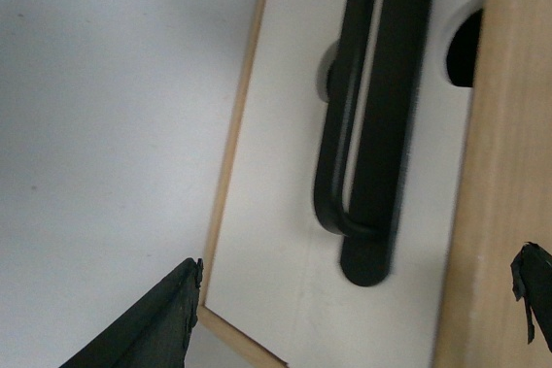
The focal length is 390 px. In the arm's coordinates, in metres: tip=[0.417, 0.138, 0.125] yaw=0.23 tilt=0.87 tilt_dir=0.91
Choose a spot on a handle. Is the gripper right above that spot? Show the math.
Handle: at (346, 71)
Spot straight below the gripper: (102, 198)
Error right in the image ≈ 0.051 m
Error up in the image ≈ 0.066 m
Image right, in the arm's axes = (cos(yaw), sin(yaw)) = (cos(0.23), sin(0.23)) = (0.974, 0.228)
Image up, in the arm's axes = (-sin(yaw), cos(yaw)) = (-0.228, 0.974)
Move = error right * image right + error up * image up = 0.051 * (0.974, 0.228) + 0.066 * (-0.228, 0.974) = (0.035, 0.076) m
Goal = tip + move = (0.417, 0.138) + (0.035, 0.076) = (0.452, 0.214) m
Length of the move = sqrt(0.035^2 + 0.076^2) = 0.084 m
Lined up (within 0.02 m)? 0.084 >= 0.02, so no
